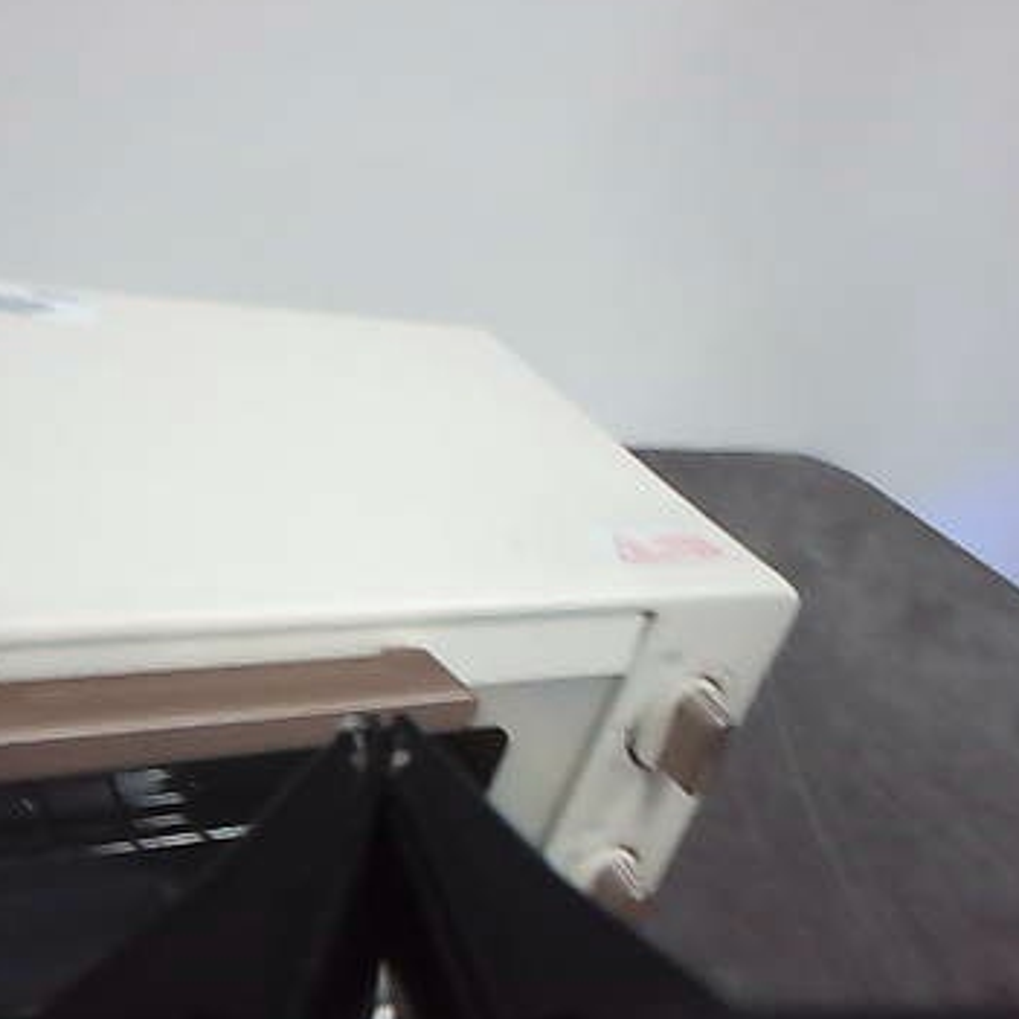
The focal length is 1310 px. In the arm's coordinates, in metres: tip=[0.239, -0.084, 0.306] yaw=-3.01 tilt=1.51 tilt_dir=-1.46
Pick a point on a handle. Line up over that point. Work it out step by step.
Handle: pixel (190, 712)
Going straight down, the gripper lands: below the image
Error right in the image ~ -0.017 m
Error up in the image ~ 0.147 m
Image right, in the arm's axes = (cos(yaw), sin(yaw)) = (cos(-3.01), sin(-3.01)) = (-0.991, -0.131)
Image up, in the arm's axes = (-sin(yaw), cos(yaw)) = (0.131, -0.991)
Move = error right * image right + error up * image up = -0.017 * (-0.991, -0.131) + 0.147 * (0.131, -0.991) = (0.036, -0.143) m
New position = tip + move = (0.239, -0.084) + (0.036, -0.143) = (0.275, -0.227) m
Distance to move = sqrt(0.036**2 + (-0.143)**2) = 0.147 m
Lined up before moving (within 0.02 m)? 0.147 >= 0.02, so no
